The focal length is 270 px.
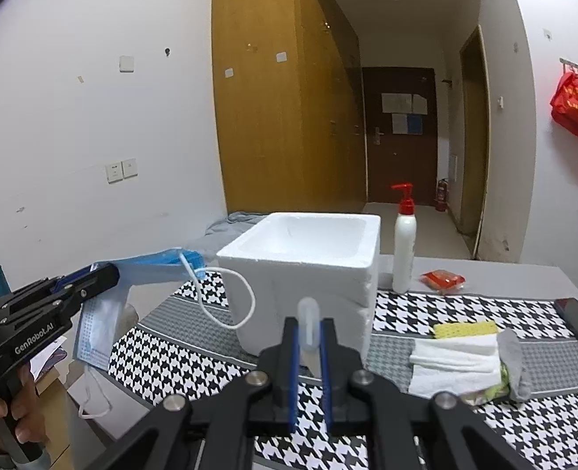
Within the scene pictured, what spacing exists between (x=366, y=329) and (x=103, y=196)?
1156 millimetres

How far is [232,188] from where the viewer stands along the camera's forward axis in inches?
69.23

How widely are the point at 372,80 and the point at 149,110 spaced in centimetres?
323.7

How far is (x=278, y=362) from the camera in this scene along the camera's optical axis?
0.279ft

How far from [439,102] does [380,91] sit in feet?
2.767

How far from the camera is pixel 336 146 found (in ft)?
7.095

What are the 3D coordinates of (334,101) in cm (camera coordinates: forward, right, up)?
(201.7, 35.4, 110.6)

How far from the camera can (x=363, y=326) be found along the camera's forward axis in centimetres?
27.3

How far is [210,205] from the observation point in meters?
1.656

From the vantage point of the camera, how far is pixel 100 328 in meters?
0.161

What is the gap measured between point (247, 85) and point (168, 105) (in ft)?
1.621

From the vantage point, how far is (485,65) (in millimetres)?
1330

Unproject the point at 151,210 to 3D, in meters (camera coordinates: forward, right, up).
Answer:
(1.231, -0.688, 0.130)

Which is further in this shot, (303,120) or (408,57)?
(408,57)

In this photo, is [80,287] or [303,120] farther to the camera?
[303,120]

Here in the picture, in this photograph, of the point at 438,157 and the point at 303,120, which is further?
the point at 438,157

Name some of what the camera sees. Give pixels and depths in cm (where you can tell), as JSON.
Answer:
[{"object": "foam box", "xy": [307, 273], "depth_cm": 27.0}, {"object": "yellow sponge", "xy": [464, 330], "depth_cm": 32.2}, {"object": "tabletop", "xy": [550, 423]}, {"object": "grey sock", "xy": [512, 365], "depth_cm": 21.3}]

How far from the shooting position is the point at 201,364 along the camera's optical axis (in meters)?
0.349
